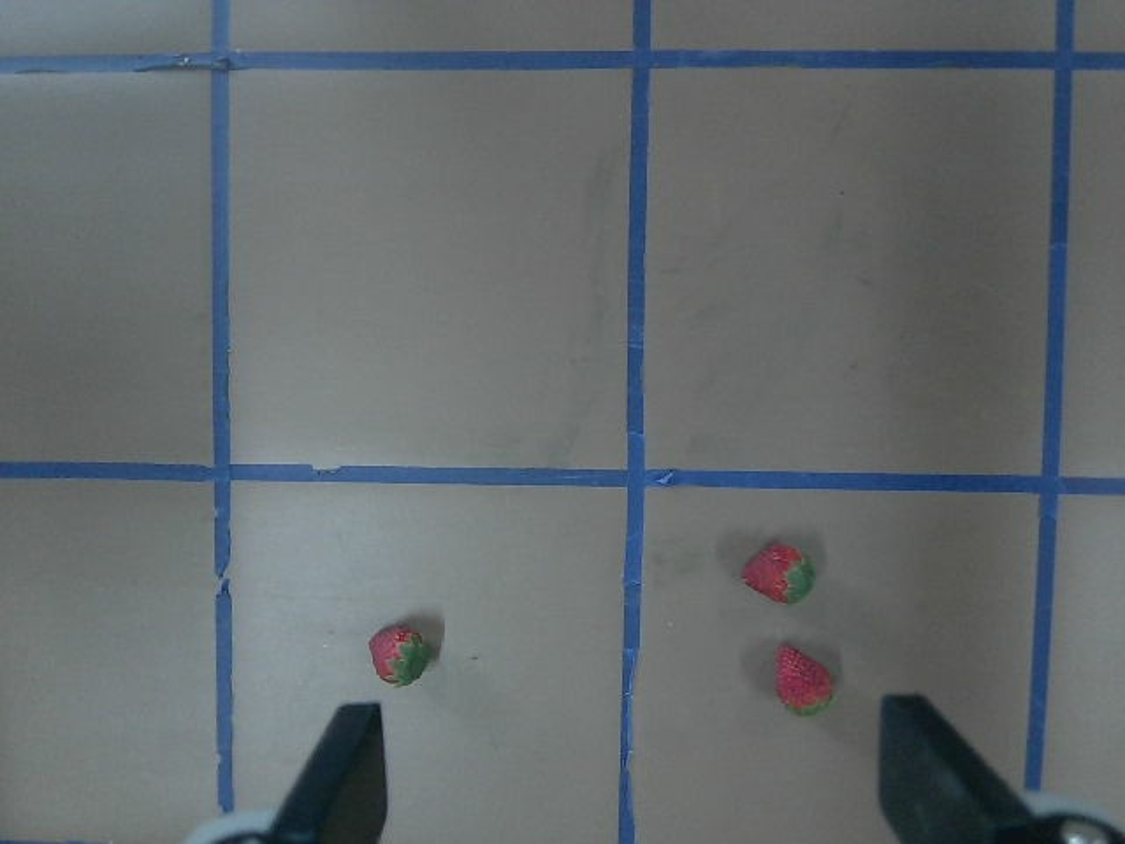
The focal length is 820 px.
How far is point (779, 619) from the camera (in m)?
0.480
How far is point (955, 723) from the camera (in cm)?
48.1
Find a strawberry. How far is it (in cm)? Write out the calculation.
Position in the image: (779, 572)
Opposite edges: (754, 557), (809, 588)
Size in pixels = √((809 − 754)² + (588 − 557)²) = 63 px
Actual size ≈ 3.5 cm
Depth = focal length × actual size ÷ size in pixels = 820 × 3.5 ÷ 63 = 45.6 cm
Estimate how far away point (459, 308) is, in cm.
47.2
